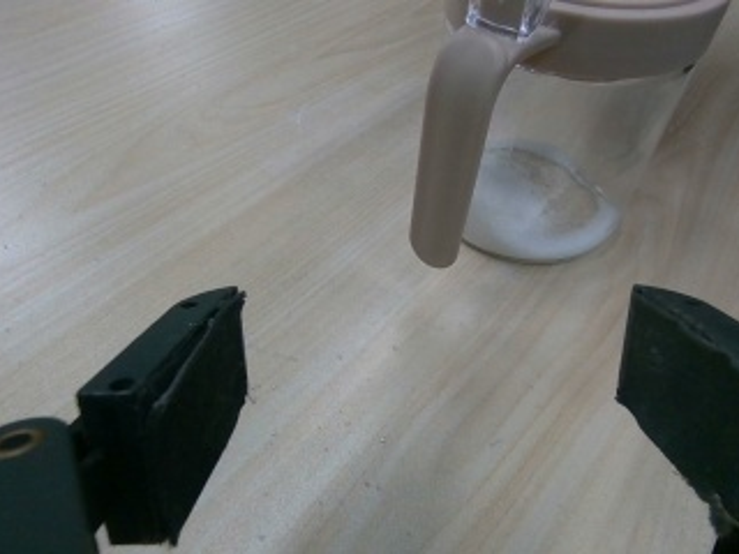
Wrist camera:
Out of point [105, 98] and point [1, 33], which is closer in?
point [105, 98]
Could you estimate how far point [144, 238] is from the camera, in cm? Don't use digits.
twenty centimetres
Relative to point [107, 382], how far back does point [280, 114] sit, in cm? Don't use digits.
nineteen centimetres
Let me know whether point [733, 358] is farther from the camera than 4 centimetres. Answer yes or no.
yes
camera to point [88, 139] distance pls
Measure in cm. Don't use digits.
twenty-four centimetres
Between point [107, 382] and point [144, 238], how far is it, in cm? Don't use digits.
fifteen centimetres
